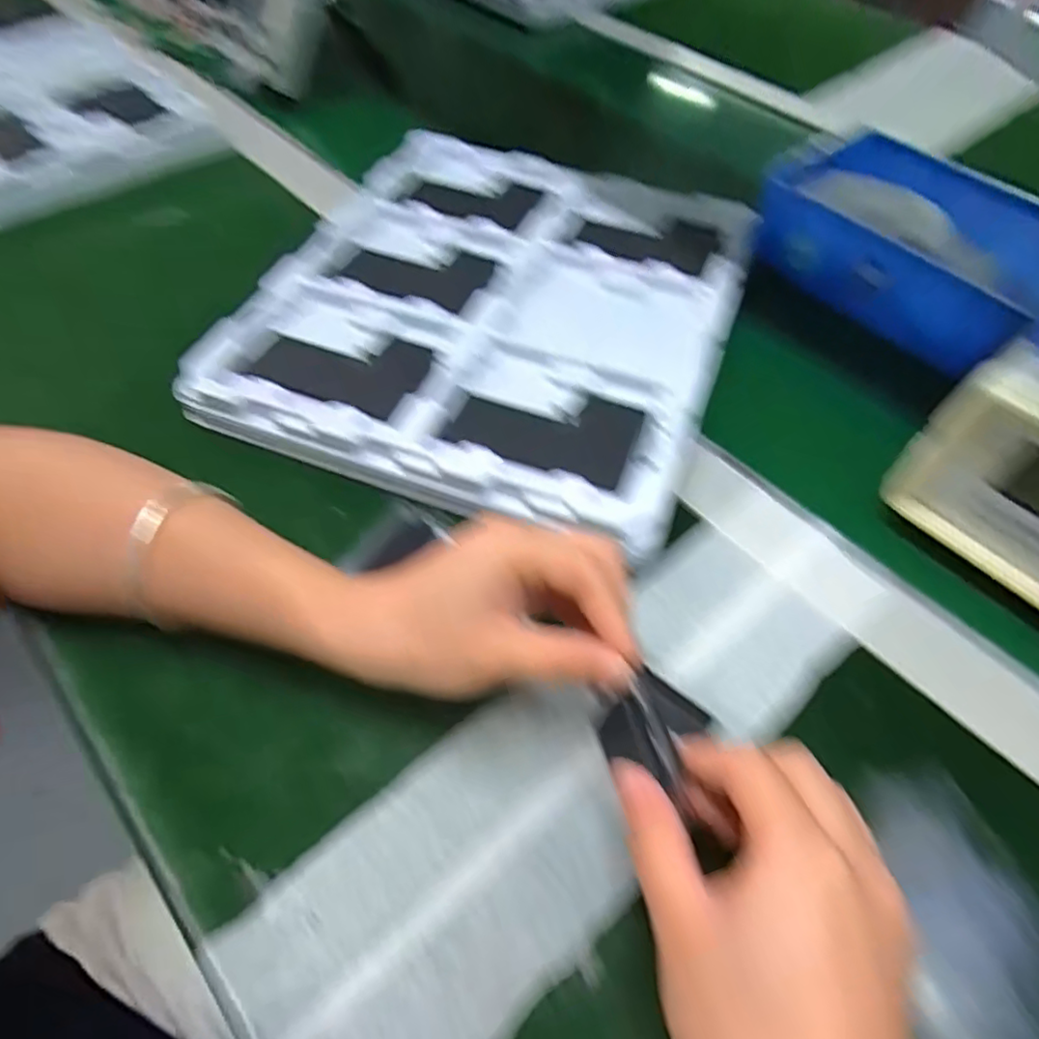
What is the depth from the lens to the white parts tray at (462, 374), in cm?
43.6
